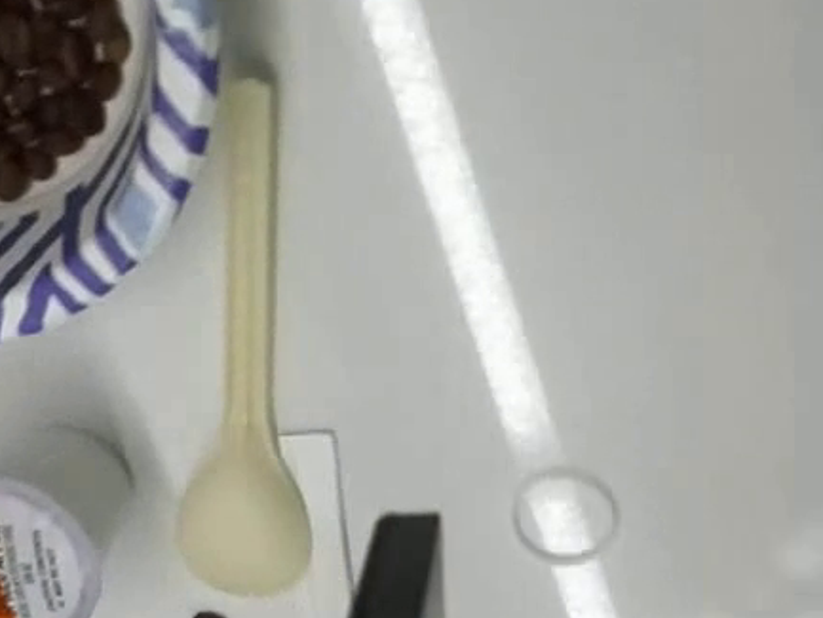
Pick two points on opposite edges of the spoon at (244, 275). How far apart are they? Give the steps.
Real size ≈ 14.0 cm
Endpoints: (244, 78), (244, 596)
Size in pixels = 596 - 78 = 518 px
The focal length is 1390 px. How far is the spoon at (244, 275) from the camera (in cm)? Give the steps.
Distance from the camera = focal length * real size / size in pixels = 1390 * 14.0 / 518 = 37.6 cm
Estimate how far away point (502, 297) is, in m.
0.35
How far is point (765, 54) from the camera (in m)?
0.32
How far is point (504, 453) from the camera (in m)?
0.37
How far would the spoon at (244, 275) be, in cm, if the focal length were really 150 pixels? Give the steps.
Distance from the camera = focal length * real size / size in pixels = 150 * 14.0 / 518 = 4.1 cm
